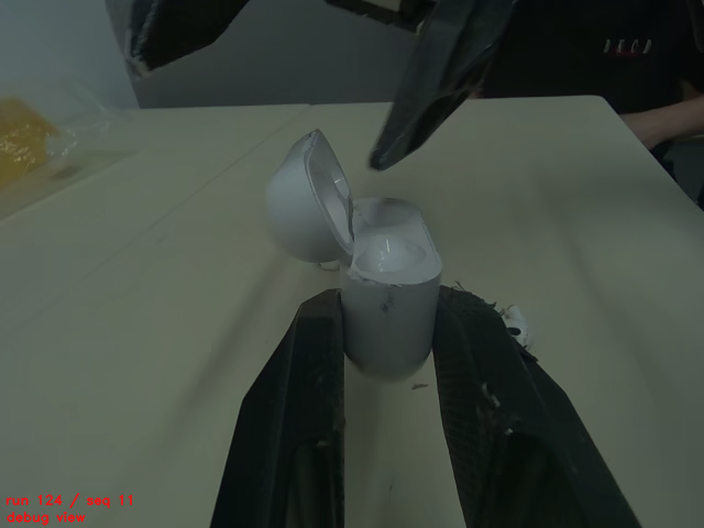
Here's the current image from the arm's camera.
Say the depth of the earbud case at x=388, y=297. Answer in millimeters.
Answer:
79
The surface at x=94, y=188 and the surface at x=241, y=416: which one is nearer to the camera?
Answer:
surface at x=241, y=416
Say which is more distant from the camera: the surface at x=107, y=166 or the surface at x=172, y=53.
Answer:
surface at x=107, y=166
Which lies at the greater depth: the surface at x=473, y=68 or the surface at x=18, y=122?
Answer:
surface at x=18, y=122
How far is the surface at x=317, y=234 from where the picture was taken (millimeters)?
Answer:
84
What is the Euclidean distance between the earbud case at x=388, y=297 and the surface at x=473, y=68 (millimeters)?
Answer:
55
